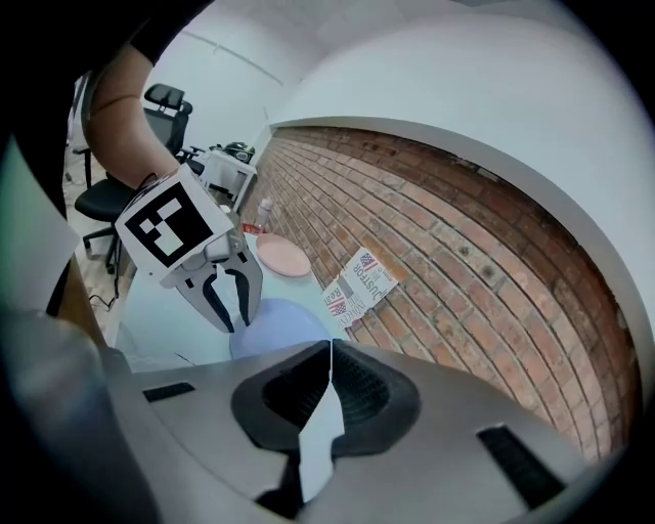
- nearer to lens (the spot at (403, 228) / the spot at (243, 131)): the spot at (403, 228)
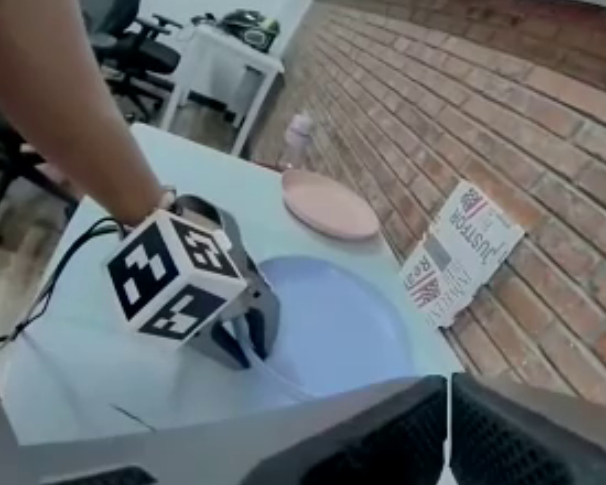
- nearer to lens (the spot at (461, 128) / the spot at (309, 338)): the spot at (309, 338)
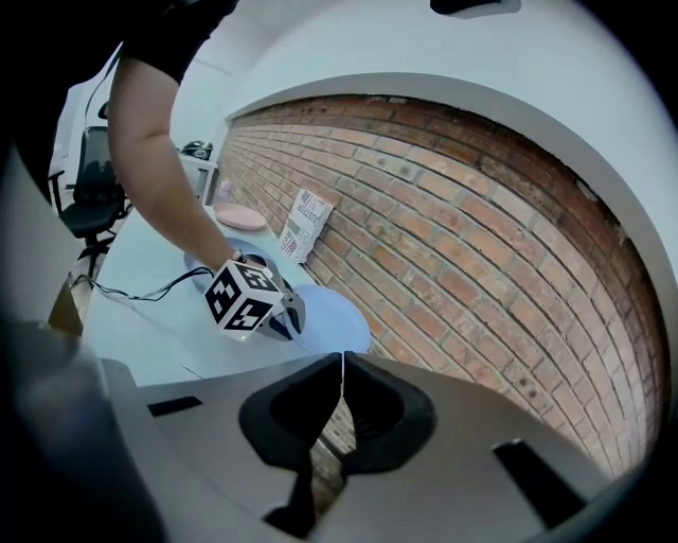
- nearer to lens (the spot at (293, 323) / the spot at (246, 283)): the spot at (246, 283)
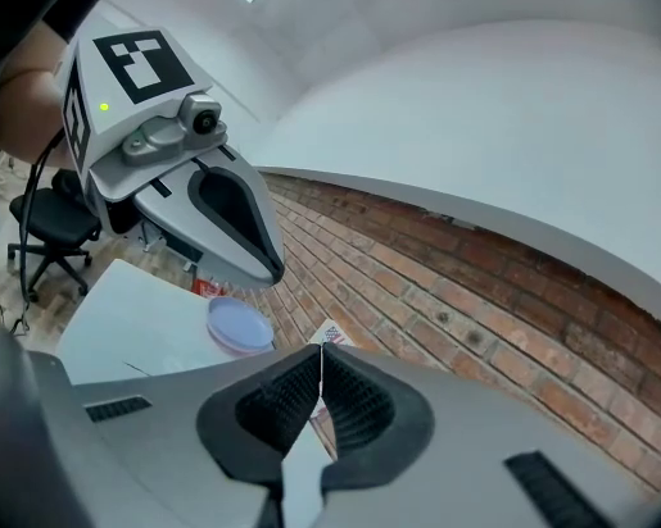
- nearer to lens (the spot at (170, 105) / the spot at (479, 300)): the spot at (170, 105)
